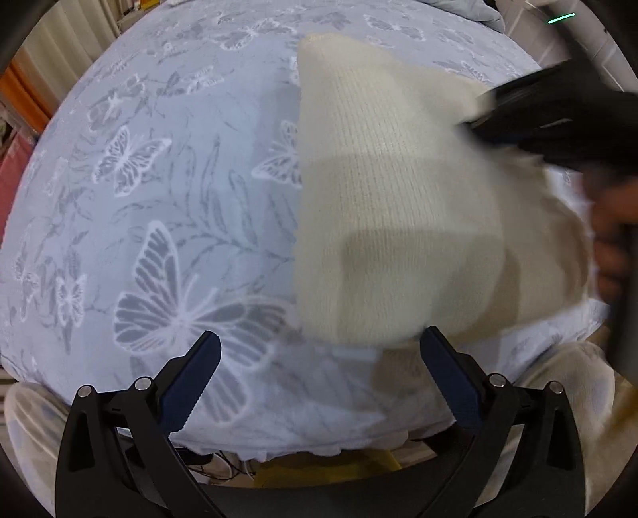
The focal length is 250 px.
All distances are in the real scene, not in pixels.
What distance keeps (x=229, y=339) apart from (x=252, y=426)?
2.65 inches

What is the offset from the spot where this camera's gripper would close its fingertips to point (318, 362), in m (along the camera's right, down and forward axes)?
(0.000, 0.035, 0.027)

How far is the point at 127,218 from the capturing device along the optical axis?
17.6 centimetres

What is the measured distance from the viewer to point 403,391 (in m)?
0.155

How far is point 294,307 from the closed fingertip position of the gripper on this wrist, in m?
0.039

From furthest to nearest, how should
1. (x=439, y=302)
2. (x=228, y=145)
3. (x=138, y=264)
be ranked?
(x=228, y=145)
(x=138, y=264)
(x=439, y=302)

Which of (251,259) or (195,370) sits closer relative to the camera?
(195,370)

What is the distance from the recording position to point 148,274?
0.542 feet

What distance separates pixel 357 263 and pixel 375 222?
0.019 meters

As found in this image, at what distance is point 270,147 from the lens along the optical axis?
0.660ft

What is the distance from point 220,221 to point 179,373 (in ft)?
0.435

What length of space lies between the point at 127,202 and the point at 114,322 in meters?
0.113

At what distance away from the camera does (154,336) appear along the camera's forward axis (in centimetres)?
15.2

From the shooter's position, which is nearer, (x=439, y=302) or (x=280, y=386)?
(x=439, y=302)

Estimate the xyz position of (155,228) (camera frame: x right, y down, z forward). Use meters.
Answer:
(-0.139, -0.027, 0.176)

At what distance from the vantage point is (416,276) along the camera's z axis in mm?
105

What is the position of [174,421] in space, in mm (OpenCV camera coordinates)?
(-47, 53, 57)

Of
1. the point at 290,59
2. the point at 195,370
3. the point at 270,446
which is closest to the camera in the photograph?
the point at 195,370

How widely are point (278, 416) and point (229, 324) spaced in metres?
0.075

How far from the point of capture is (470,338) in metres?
0.119

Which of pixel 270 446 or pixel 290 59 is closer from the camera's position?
pixel 270 446

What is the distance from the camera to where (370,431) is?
149 mm

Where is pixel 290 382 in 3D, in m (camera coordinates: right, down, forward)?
(-0.019, 0.084, 0.153)

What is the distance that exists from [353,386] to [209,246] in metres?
0.147

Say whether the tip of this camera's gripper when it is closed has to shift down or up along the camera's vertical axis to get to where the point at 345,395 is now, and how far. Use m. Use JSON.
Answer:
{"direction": "down", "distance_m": 0.060}

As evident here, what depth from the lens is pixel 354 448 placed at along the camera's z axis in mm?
151

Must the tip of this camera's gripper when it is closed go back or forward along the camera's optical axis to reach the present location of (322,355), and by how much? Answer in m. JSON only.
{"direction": "forward", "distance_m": 0.028}
